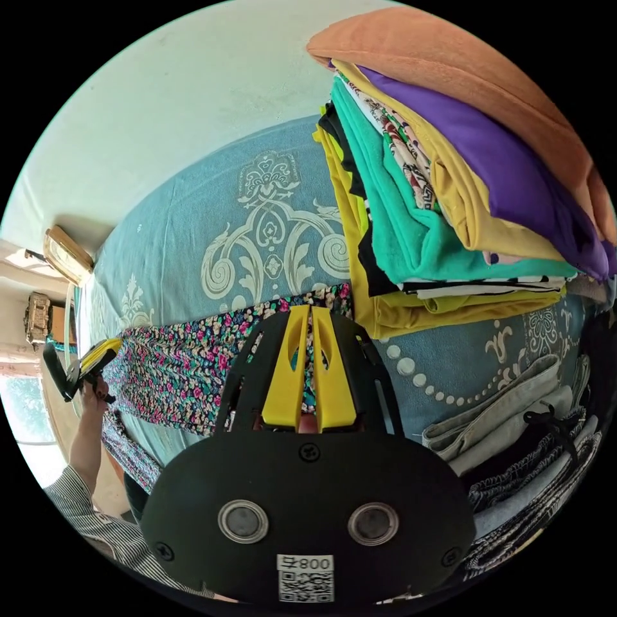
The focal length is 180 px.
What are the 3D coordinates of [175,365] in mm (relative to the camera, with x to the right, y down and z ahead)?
(-212, 79, 230)

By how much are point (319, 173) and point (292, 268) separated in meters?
0.150

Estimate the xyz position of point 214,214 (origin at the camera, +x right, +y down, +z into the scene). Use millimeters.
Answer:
(-154, -161, 240)

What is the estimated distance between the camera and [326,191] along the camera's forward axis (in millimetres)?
205

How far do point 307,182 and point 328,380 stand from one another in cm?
25.2

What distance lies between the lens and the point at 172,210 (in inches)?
10.66

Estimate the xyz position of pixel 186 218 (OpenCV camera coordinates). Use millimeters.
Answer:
(-229, -177, 257)

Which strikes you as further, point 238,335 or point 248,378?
point 238,335

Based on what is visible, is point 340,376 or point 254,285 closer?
point 340,376

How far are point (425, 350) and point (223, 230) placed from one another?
30.3 cm

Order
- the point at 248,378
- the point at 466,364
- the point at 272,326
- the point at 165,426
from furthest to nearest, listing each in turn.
the point at 165,426, the point at 466,364, the point at 272,326, the point at 248,378

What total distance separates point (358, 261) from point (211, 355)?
0.704ft

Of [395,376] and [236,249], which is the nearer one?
[395,376]

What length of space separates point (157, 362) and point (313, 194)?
1.196 feet

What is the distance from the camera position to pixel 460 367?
15.2cm

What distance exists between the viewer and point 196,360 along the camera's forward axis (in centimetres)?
22.1

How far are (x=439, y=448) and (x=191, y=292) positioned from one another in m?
0.372

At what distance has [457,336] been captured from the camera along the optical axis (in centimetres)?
15.6

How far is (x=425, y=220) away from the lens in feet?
0.220

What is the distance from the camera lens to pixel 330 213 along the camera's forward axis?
0.658 ft

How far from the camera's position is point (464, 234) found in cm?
4.7

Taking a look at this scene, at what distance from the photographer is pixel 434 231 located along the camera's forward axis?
6.2cm

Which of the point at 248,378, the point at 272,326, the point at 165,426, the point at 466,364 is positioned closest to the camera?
the point at 248,378
